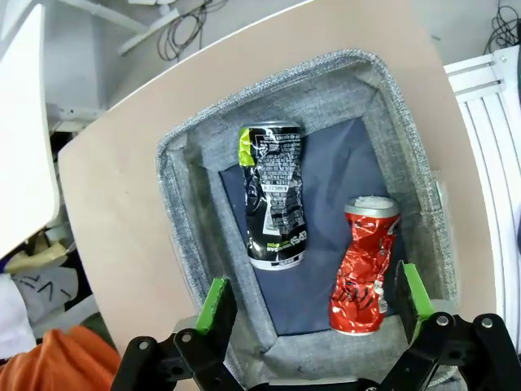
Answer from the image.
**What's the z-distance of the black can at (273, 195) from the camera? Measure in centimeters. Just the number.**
25.8

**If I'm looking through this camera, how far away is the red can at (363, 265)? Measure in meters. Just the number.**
0.244

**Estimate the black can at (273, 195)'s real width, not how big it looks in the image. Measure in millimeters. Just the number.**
54

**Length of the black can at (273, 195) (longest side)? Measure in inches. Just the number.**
5.2

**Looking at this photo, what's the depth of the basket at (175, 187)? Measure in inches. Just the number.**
10.8

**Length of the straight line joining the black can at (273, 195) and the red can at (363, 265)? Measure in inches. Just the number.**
4.0

